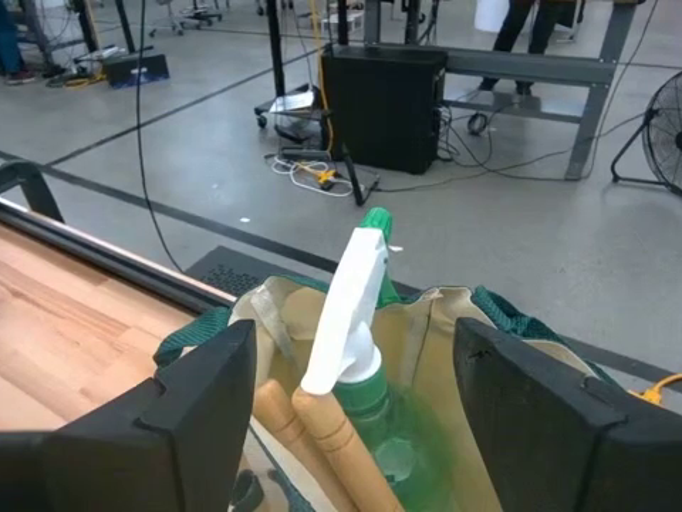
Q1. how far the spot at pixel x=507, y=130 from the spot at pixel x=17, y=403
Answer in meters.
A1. Somewhere around 3.056 m.

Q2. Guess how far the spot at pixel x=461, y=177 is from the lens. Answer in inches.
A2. It's about 97.6 in away.

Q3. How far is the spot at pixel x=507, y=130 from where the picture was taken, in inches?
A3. It's about 116.2 in away.

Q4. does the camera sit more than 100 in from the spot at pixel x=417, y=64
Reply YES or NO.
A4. NO

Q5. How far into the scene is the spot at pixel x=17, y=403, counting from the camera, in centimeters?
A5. It's 33.9 cm away.

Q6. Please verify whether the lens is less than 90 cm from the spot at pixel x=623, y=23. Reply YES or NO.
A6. NO

